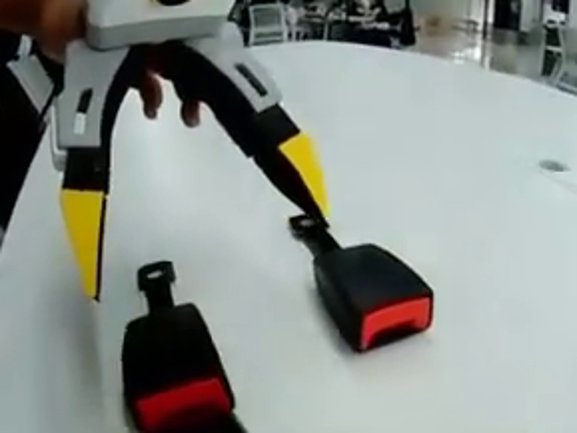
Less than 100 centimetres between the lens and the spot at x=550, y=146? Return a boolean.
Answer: true
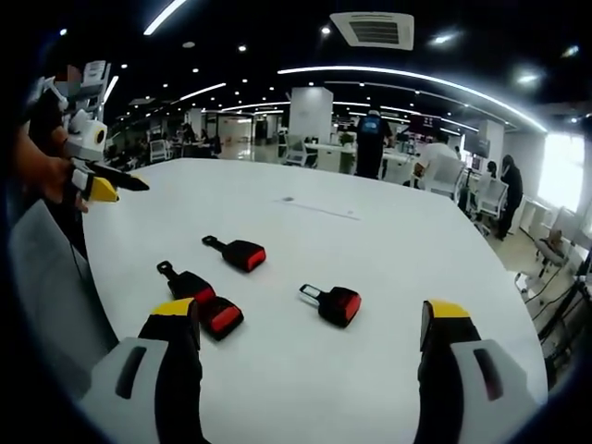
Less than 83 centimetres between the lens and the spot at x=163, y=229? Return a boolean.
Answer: true
